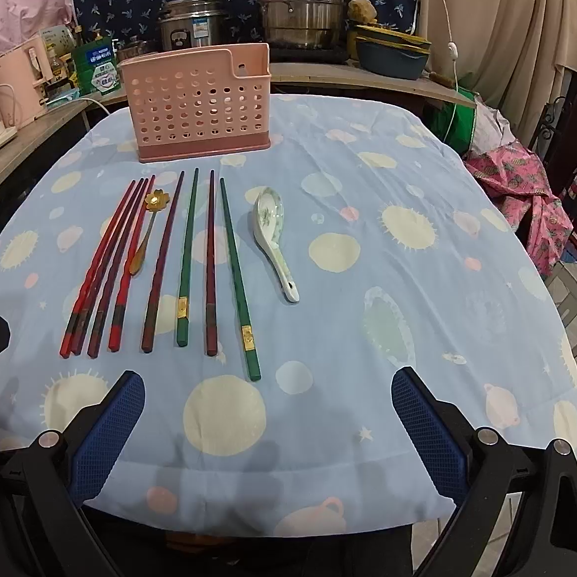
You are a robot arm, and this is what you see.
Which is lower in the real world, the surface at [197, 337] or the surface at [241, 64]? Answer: surface at [197, 337]
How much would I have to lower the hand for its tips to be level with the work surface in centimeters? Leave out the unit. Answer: 6.5
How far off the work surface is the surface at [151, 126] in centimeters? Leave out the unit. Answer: 5.3
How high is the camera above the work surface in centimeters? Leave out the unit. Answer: 18.9
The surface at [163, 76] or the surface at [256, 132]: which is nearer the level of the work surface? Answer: surface at [256, 132]
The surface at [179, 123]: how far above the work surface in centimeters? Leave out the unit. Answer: 5.1
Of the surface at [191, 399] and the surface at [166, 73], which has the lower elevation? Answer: surface at [191, 399]
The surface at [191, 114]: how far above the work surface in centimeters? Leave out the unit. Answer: 6.2
